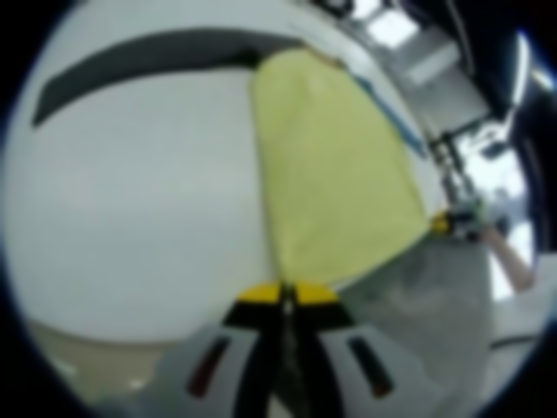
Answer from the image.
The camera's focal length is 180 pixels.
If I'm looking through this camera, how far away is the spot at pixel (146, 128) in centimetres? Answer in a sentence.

The spot at pixel (146, 128) appears at a camera distance of 9.9 cm.

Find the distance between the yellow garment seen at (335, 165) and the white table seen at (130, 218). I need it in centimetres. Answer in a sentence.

Taking depth into account, the yellow garment seen at (335, 165) and the white table seen at (130, 218) are 18.9 cm apart.

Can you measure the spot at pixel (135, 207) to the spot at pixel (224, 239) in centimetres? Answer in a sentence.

As the crow flies, the spot at pixel (135, 207) to the spot at pixel (224, 239) is 6.2 cm.

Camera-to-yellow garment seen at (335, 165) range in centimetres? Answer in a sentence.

The camera sees the yellow garment seen at (335, 165) at a depth of 18.9 cm.

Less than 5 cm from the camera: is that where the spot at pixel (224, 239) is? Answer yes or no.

No.

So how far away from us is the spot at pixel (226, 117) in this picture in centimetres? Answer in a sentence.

The distance from the camera to the spot at pixel (226, 117) is 13.8 cm.

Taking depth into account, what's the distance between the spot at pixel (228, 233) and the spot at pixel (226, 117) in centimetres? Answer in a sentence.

The distance of the spot at pixel (228, 233) from the spot at pixel (226, 117) is about 9.6 cm.

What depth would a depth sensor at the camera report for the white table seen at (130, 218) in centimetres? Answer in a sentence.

The range from the camera to the white table seen at (130, 218) is 8.2 cm.

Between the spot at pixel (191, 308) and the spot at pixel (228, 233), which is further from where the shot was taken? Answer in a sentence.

Out of the spot at pixel (228, 233) and the spot at pixel (191, 308), the one further from the camera is the spot at pixel (228, 233).

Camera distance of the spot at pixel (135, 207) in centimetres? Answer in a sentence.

In this image, the depth of the spot at pixel (135, 207) is roughly 8.5 cm.

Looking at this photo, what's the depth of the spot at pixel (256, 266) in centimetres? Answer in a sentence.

The estimated depth of the spot at pixel (256, 266) from the camera is 11.6 cm.

